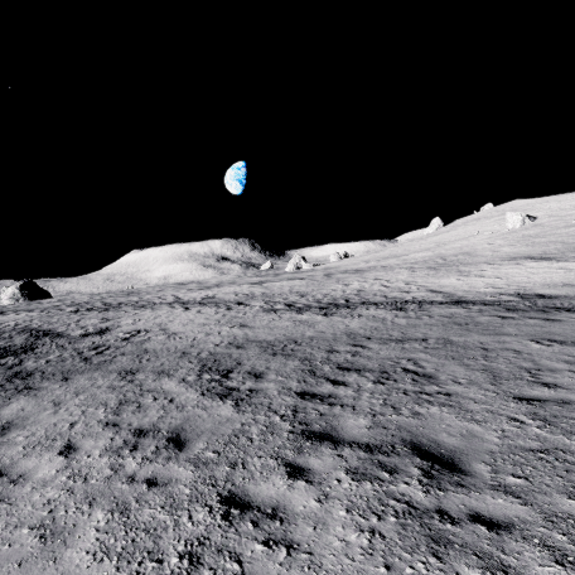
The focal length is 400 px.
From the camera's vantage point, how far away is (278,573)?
13.6 ft

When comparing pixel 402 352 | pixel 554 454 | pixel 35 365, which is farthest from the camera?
pixel 35 365

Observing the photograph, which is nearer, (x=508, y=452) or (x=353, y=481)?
(x=353, y=481)

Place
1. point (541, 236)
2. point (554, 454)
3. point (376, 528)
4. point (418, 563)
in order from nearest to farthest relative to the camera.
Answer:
point (418, 563), point (376, 528), point (554, 454), point (541, 236)

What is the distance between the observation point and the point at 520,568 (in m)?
4.15

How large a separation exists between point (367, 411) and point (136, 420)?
457 cm

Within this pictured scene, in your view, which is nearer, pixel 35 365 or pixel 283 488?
pixel 283 488

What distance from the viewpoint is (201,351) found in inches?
585

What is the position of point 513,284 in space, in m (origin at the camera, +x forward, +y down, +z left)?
(27.00, -0.35, -13.83)

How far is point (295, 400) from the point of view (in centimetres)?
891

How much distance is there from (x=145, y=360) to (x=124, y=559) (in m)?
10.2

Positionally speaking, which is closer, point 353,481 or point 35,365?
point 353,481

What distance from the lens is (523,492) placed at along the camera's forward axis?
530 cm

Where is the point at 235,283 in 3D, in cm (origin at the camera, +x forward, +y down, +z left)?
(6772, -85, 913)

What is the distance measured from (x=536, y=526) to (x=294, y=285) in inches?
1579

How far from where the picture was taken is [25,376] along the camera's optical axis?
12.9 metres

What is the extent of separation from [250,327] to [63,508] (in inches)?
572

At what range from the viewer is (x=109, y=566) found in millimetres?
4254

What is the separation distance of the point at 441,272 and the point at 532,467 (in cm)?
3294

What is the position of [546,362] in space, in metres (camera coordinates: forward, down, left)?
(10.48, 1.69, -5.97)

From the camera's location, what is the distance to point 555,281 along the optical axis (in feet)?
85.6

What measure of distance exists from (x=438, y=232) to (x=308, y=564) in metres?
79.9

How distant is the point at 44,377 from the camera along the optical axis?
41.0 ft
